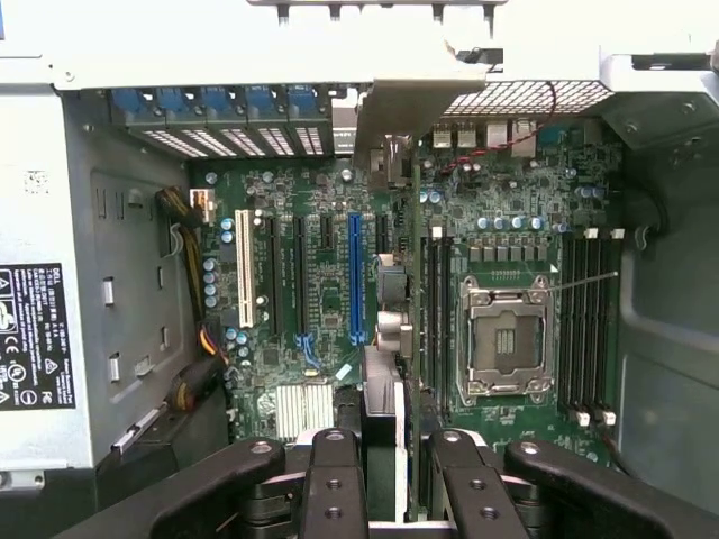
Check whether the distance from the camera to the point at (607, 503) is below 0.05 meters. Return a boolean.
False

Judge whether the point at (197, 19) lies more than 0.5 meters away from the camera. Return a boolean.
False

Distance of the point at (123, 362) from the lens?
Approx. 0.23 meters

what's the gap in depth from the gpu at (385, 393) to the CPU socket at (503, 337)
Approx. 0.21 meters

